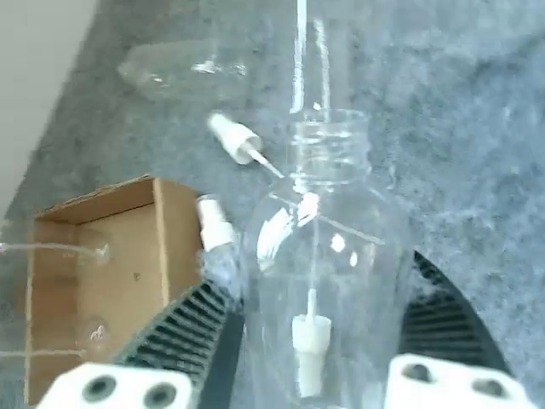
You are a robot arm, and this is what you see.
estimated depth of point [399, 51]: 23 cm
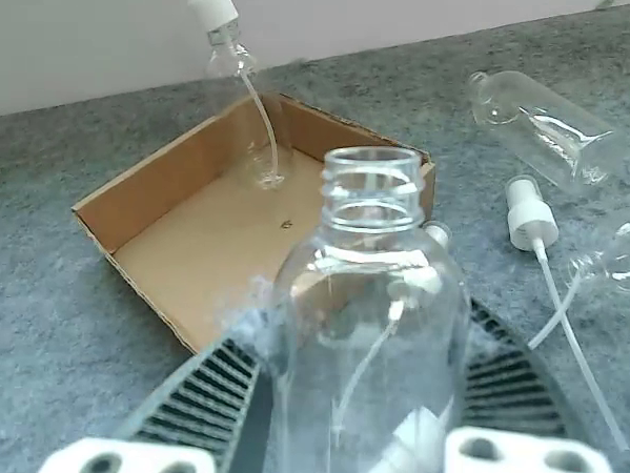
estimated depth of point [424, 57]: 40 cm
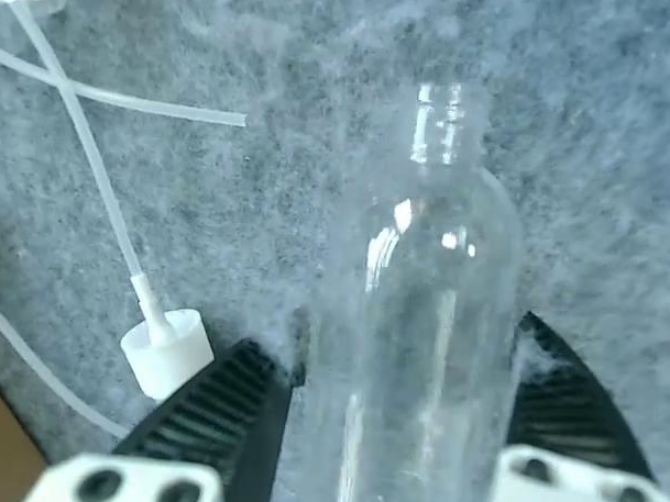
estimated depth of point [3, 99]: 14 cm
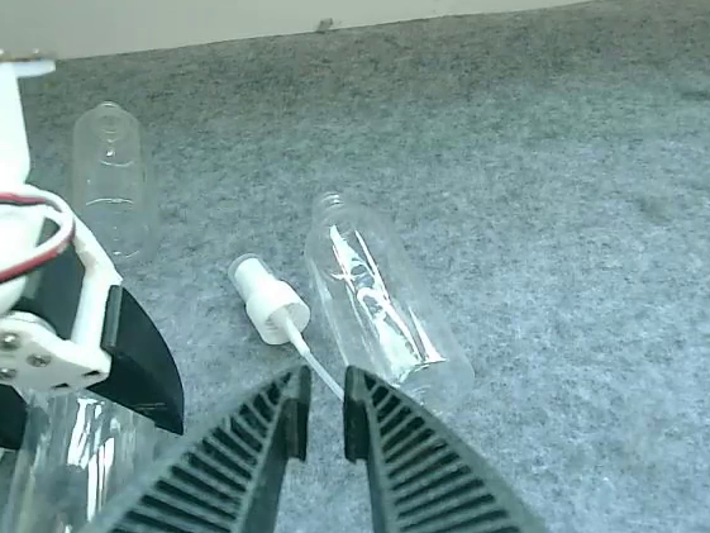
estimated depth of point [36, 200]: 15 cm
